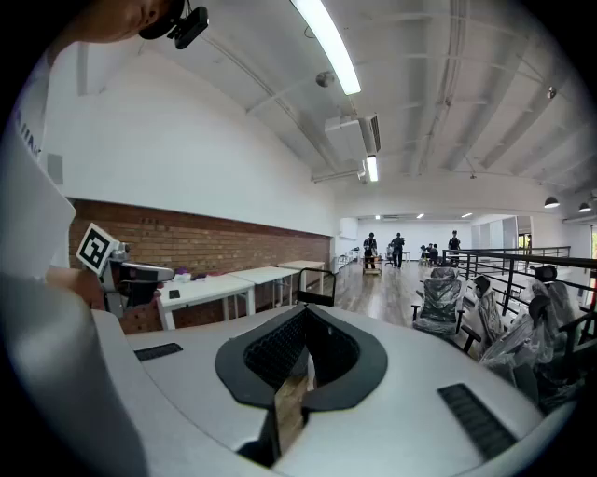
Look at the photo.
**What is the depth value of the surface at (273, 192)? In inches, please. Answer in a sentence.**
The surface at (273, 192) is at a depth of 86.9 in.

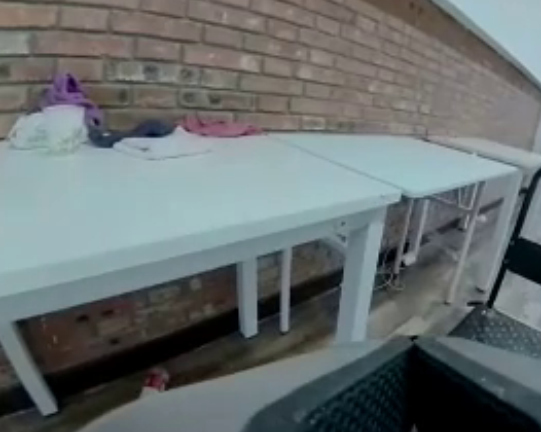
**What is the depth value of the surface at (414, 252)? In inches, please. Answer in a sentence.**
The surface at (414, 252) is at a depth of 67.5 in.

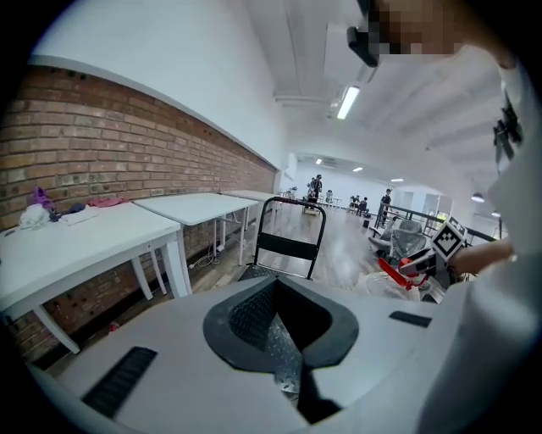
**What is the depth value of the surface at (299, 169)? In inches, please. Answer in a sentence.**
The surface at (299, 169) is at a depth of 197.8 in.

